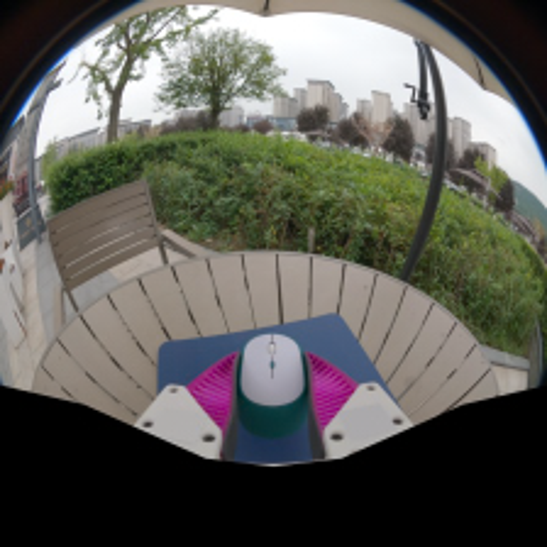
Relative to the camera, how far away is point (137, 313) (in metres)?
0.270

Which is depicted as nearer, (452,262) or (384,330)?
(384,330)

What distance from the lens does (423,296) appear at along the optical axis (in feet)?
1.138

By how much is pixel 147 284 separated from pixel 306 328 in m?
0.272

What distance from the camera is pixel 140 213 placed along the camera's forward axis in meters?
0.667

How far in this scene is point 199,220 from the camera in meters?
1.975

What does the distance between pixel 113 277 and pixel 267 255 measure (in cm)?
167.0

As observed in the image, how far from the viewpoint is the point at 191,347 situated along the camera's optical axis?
234 millimetres

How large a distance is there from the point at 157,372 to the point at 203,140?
10.639 feet

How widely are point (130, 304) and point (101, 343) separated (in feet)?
0.288

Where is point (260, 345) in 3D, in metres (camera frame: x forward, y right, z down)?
(0.141, -0.009, 0.050)

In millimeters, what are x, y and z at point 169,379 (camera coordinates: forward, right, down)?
(194, -115, 118)

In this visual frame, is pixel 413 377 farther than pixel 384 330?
No

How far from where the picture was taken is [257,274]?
1.212 ft

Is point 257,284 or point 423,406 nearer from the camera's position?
point 423,406

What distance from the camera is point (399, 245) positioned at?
1.193 meters

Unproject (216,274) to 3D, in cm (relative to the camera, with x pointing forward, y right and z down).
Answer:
(36.1, -10.0, 0.3)

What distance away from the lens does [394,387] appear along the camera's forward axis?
203 mm

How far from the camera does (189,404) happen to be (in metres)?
0.081

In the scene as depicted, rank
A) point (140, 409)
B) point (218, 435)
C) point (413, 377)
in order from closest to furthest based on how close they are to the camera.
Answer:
point (218, 435) → point (140, 409) → point (413, 377)

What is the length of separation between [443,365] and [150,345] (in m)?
0.416

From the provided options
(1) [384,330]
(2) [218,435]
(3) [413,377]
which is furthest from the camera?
(1) [384,330]

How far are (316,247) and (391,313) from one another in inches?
50.01
